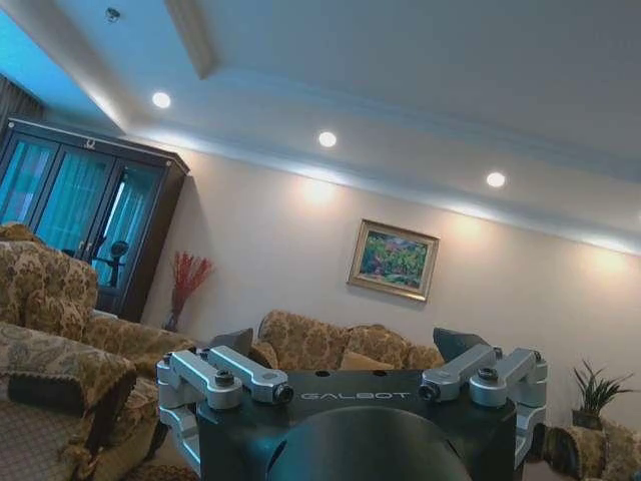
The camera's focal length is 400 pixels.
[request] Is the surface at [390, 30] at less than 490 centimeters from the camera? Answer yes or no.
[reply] yes
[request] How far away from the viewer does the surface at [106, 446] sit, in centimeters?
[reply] Depth: 153.9 centimeters.
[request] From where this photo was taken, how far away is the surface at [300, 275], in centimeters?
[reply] About 381.0 centimeters from the camera.
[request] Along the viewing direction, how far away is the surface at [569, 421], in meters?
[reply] The surface at [569, 421] sits about 3.523 meters away.
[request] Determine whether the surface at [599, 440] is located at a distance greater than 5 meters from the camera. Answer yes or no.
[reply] no
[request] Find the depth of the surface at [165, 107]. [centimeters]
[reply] Maybe 370.7 centimeters.
